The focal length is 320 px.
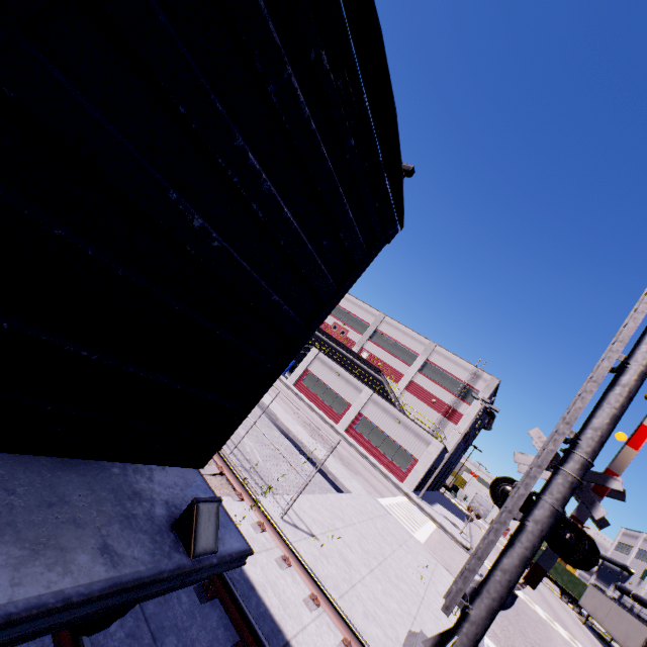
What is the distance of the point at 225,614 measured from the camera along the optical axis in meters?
3.96

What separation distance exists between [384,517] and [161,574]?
45.6ft

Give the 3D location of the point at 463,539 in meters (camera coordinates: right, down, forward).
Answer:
(10.69, 16.47, 24.69)

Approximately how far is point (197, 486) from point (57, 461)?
1.21 metres

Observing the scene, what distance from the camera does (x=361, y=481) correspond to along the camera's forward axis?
18094 mm

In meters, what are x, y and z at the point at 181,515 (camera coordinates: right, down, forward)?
(-1.02, 1.37, 2.32)

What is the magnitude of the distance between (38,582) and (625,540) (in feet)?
264

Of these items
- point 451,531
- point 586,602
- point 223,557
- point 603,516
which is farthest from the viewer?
point 586,602

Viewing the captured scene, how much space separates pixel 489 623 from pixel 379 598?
2321mm

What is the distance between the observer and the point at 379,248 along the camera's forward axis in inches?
143

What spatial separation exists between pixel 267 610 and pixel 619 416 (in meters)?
7.02

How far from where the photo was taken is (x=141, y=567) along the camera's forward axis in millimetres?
1874

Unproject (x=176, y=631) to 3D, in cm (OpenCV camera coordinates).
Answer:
(-153, 319, 336)

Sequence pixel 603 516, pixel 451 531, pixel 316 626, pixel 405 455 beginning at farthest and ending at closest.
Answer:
pixel 405 455 → pixel 451 531 → pixel 603 516 → pixel 316 626

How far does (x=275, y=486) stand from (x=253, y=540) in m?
4.16

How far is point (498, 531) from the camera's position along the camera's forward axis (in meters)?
5.92

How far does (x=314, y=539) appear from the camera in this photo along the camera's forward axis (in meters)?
7.36

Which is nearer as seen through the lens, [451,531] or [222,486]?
[222,486]

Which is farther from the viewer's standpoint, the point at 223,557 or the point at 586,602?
the point at 586,602

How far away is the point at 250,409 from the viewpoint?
3369 mm

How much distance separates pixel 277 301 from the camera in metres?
2.90

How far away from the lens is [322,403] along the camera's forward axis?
3444 cm

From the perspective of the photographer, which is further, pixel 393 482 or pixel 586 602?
pixel 586 602
